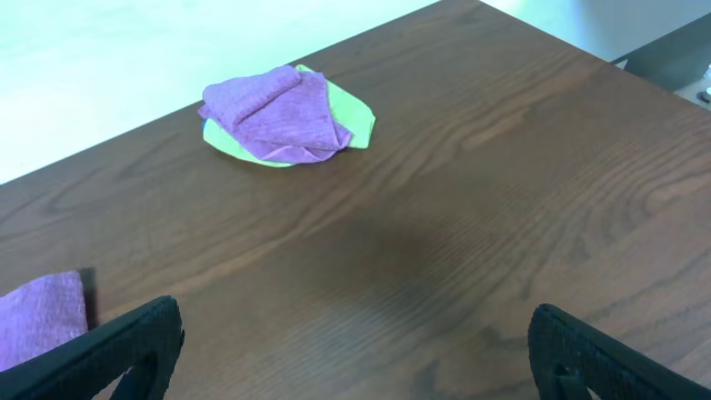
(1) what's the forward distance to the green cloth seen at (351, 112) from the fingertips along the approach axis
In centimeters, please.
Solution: 41.7 centimeters.
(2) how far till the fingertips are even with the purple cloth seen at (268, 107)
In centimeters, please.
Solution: 38.7 centimeters.
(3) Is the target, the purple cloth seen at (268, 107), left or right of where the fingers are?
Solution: Left.
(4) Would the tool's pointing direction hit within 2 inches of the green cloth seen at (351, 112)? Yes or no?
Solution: Yes.
